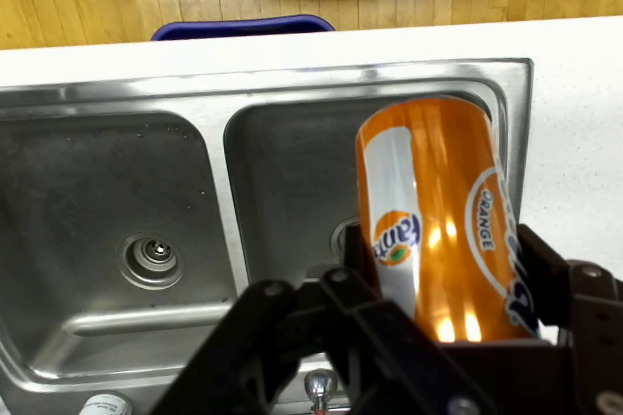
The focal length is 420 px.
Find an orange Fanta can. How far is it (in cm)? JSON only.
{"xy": [435, 190], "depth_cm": 13.8}
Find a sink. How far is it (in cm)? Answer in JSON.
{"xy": [222, 173], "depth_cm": 56.5}
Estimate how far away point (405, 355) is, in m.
0.08
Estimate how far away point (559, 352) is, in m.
0.09
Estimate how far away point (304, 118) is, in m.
0.66
